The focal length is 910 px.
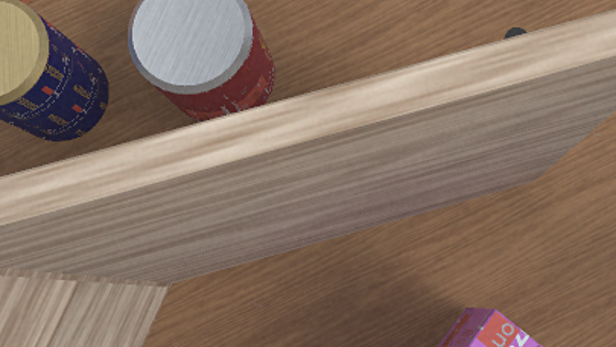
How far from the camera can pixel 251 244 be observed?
1.688 ft

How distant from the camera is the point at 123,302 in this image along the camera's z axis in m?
0.623

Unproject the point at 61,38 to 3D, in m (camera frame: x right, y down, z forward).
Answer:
(-0.149, -0.082, 0.564)

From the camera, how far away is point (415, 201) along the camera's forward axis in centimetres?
52.8

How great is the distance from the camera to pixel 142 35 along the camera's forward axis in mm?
539

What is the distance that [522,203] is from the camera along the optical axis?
0.614 meters

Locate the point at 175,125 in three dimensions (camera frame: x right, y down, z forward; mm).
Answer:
(-92, -34, 644)

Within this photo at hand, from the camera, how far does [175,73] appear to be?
534 mm

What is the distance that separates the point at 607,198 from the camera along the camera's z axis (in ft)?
1.997

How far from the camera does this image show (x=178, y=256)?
1.564 ft

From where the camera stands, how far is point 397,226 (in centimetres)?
62.0
